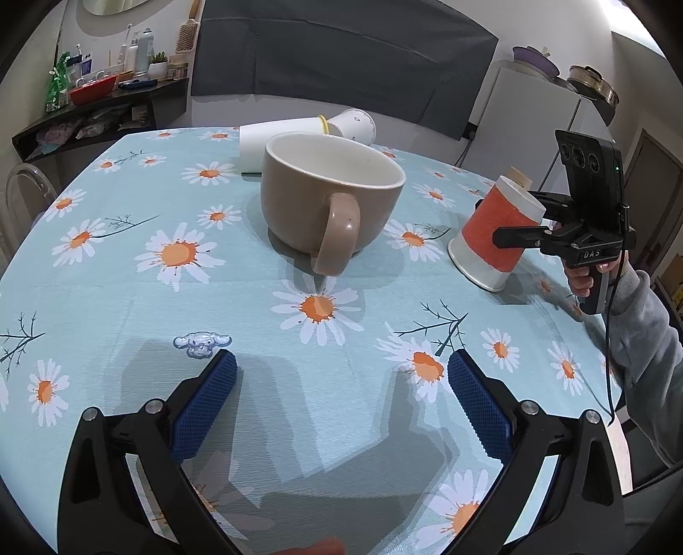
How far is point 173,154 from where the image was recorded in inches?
10.55

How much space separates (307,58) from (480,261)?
91.1cm

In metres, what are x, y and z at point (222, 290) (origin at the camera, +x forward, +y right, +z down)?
(0.147, -0.071, 0.008)

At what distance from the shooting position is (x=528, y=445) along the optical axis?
4.5 cm

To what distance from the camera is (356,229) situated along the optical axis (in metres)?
0.126

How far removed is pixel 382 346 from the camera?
0.150 meters

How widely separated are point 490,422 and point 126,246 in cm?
23.3

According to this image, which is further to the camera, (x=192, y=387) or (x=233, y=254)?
(x=233, y=254)

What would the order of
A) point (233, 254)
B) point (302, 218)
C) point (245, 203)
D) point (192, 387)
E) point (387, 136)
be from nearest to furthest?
1. point (192, 387)
2. point (302, 218)
3. point (233, 254)
4. point (245, 203)
5. point (387, 136)

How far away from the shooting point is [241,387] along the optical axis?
11.1 centimetres

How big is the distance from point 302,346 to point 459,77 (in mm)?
1238

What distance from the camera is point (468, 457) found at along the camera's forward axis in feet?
0.352

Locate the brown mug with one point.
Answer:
(328, 205)

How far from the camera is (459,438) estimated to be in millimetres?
115

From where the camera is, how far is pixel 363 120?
1.158 ft

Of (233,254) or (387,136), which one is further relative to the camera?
(387,136)

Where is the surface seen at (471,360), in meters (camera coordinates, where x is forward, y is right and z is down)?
(0.096, 0.054, 0.034)

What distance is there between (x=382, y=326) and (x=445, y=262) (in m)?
0.110
